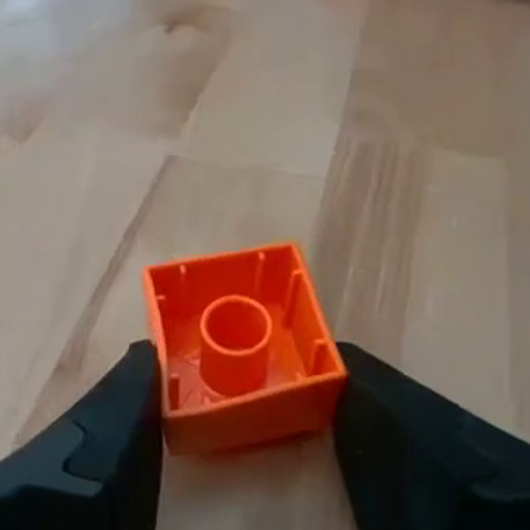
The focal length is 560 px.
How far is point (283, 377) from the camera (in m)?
0.10
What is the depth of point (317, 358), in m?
0.10
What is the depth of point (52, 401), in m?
0.12
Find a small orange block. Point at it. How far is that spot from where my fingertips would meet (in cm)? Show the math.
Where the fingertips would meet: pixel (240, 375), depth ≈ 11.0 cm
Small orange block: pixel (212, 332), depth ≈ 10.4 cm
Forward = object depth - fingertip depth = 10.4 - 11.0 = -0.6 cm
Right of the fingertips ≈ -0.6 cm
Down from the fingertips ≈ -0.9 cm
Straight-line distance = sqrt(forward^2 + right^2 + down^2) = sqrt((-0.6)^2 + (-0.6)^2 + (-0.9)^2) = 1.2 cm
